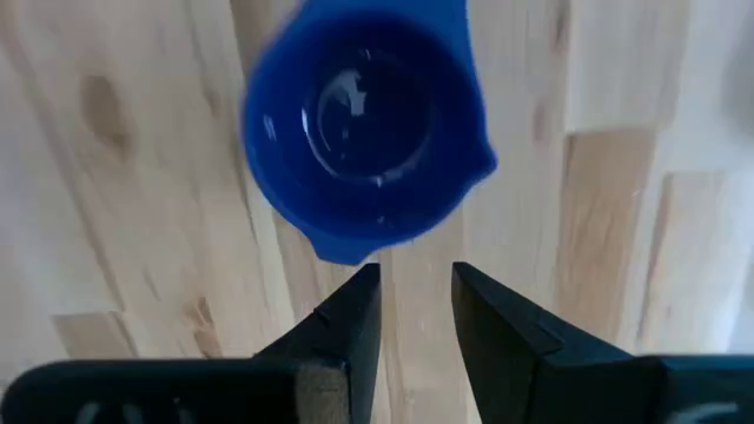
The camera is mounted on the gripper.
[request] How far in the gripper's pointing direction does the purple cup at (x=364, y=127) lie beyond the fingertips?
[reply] about 6.6 cm
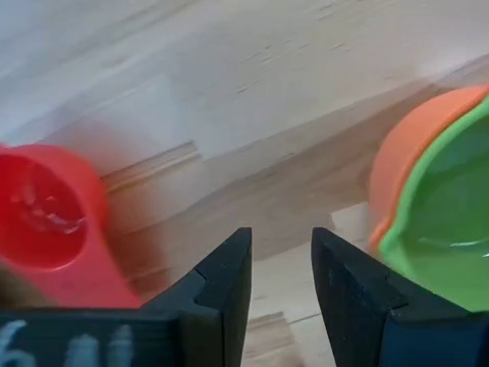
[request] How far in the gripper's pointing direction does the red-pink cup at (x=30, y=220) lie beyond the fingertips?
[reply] about 5.0 cm
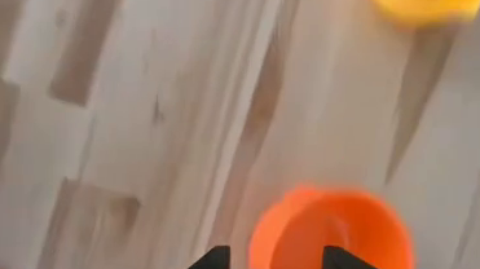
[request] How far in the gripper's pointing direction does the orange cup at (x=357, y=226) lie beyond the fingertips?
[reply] about 13.8 cm
